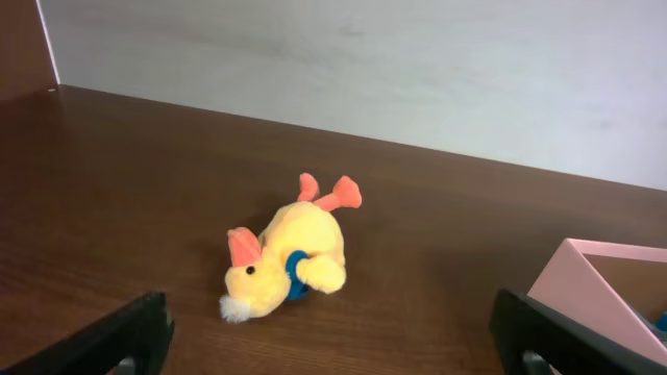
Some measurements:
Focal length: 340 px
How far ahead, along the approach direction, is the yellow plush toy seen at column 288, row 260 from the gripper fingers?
Ignoring sideways offset, the yellow plush toy seen at column 288, row 260 is ahead of the fingertips along the approach axis by 14.3 cm.
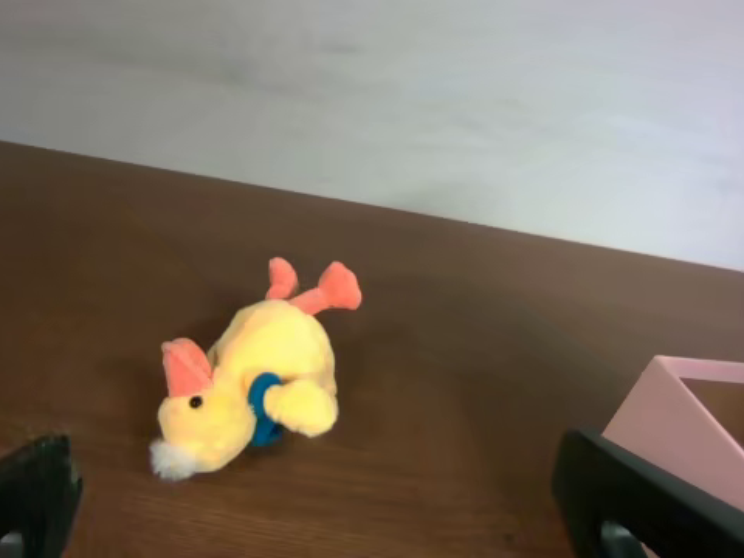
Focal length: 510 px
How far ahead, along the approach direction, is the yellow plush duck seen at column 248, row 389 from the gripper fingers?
Ignoring sideways offset, the yellow plush duck seen at column 248, row 389 is ahead of the fingertips along the approach axis by 14.6 cm.
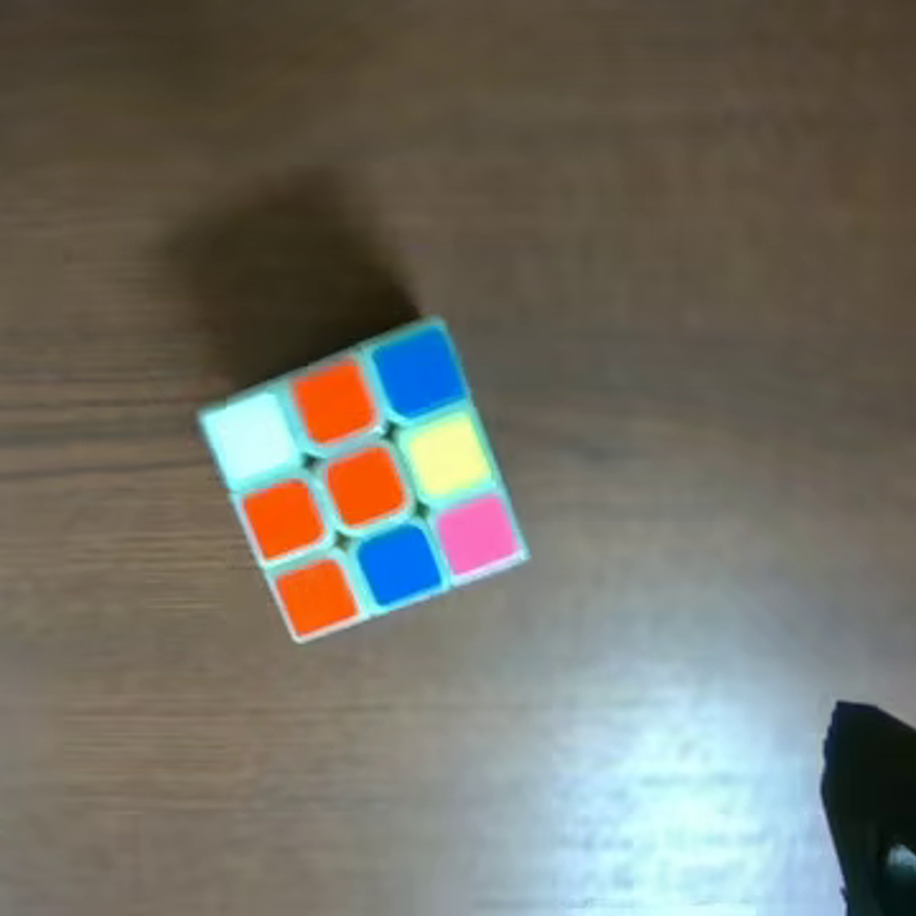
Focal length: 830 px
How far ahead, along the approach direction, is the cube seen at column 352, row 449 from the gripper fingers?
Ignoring sideways offset, the cube seen at column 352, row 449 is ahead of the fingertips along the approach axis by 9.0 cm.
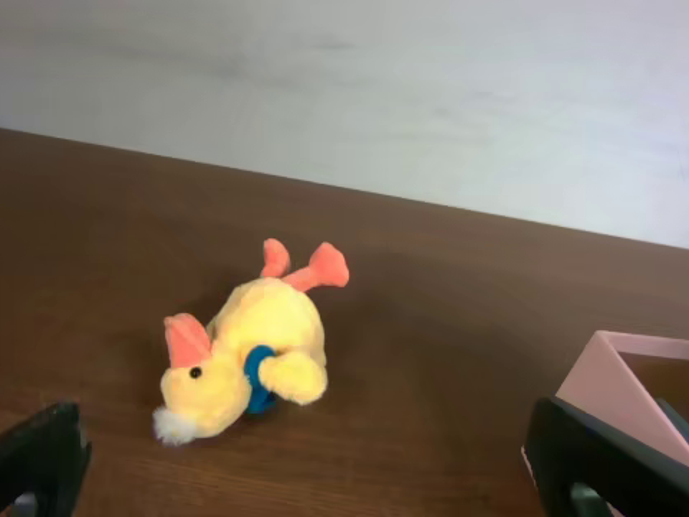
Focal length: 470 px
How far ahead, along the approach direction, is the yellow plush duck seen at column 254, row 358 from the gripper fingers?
Ignoring sideways offset, the yellow plush duck seen at column 254, row 358 is ahead of the fingertips along the approach axis by 14.4 cm.
